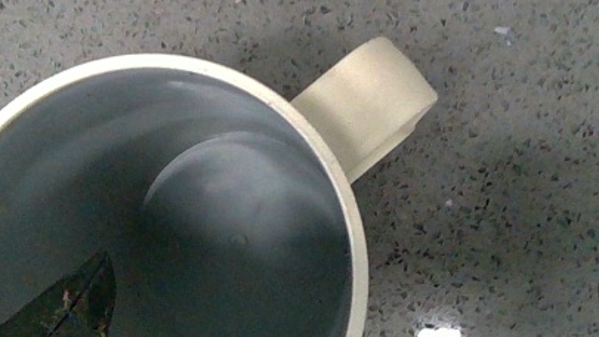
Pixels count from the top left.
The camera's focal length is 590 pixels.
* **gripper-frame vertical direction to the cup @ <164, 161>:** down
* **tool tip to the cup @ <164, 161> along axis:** 9 cm
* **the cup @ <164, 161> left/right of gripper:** left
